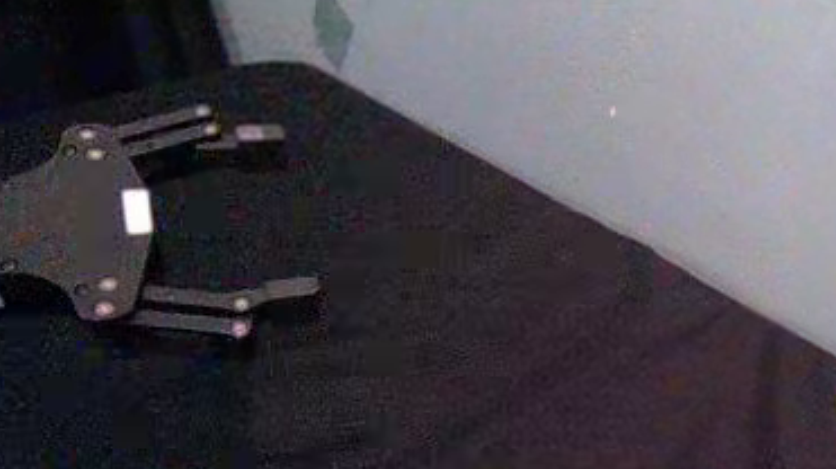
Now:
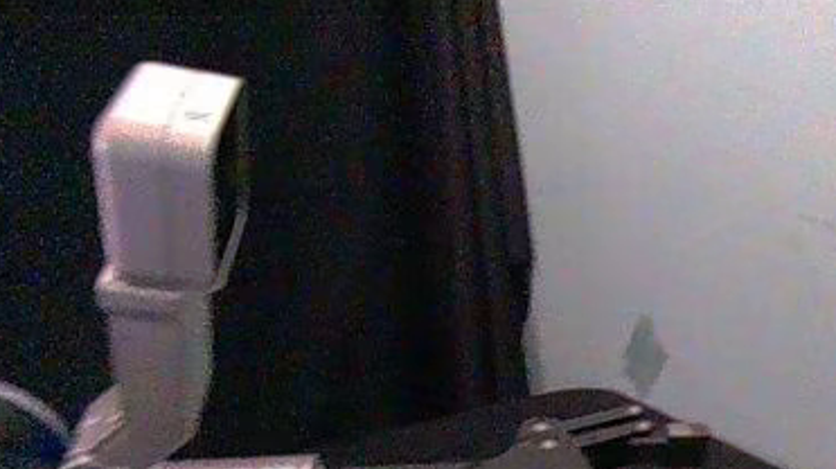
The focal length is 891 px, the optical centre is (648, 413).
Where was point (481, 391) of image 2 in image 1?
[164, 63]
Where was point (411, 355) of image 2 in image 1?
[68, 18]
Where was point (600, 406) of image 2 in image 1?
[289, 84]
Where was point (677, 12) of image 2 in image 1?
out of view
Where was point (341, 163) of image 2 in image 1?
out of view
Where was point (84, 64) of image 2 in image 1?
out of view
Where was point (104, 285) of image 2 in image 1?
out of view
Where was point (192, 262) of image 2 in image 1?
out of view
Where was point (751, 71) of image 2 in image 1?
out of view
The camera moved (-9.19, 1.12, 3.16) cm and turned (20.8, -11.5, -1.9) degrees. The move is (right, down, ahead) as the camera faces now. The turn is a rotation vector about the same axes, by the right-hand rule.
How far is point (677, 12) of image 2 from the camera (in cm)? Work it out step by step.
Match in image 1: out of view, so can't triangulate
Depth ≈ 64.6 cm
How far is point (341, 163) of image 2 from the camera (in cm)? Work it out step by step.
Match in image 1: out of view, so can't triangulate
Depth ≈ 85.1 cm
